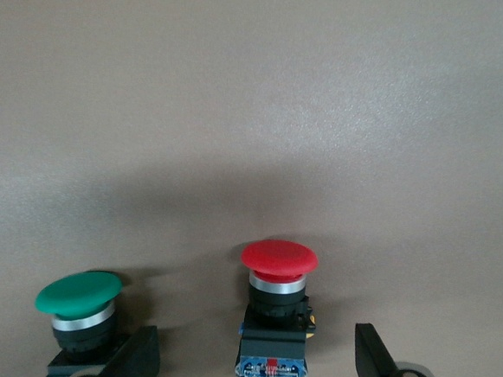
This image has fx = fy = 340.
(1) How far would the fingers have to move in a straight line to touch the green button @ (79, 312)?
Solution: approx. 8.9 centimeters
